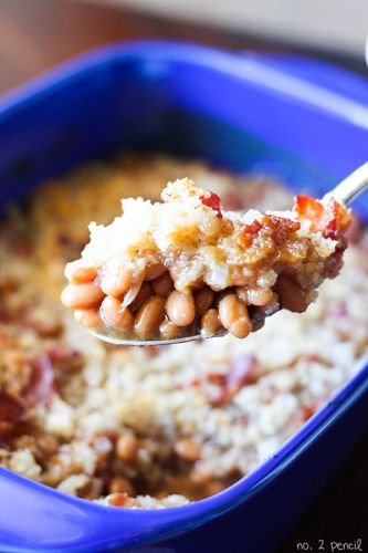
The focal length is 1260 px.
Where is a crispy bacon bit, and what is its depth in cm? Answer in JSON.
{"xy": [324, 216], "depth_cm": 33.3}
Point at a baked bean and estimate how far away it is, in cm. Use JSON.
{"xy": [234, 315], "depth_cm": 31.6}
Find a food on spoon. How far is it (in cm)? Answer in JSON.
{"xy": [201, 264], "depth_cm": 31.6}
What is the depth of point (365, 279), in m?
0.42
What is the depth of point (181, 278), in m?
0.32
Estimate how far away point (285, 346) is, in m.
0.40
